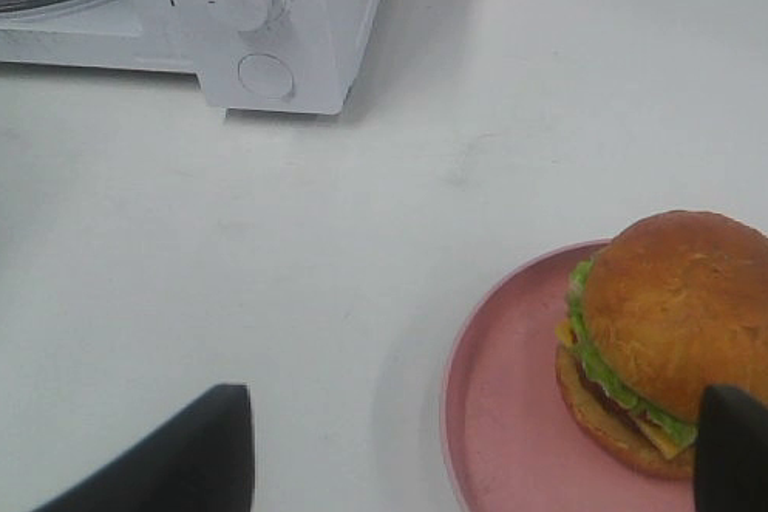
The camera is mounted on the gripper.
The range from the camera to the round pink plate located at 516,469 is 36 cm.
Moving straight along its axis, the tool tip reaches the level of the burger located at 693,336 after 15 cm.
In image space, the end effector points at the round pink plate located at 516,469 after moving down.
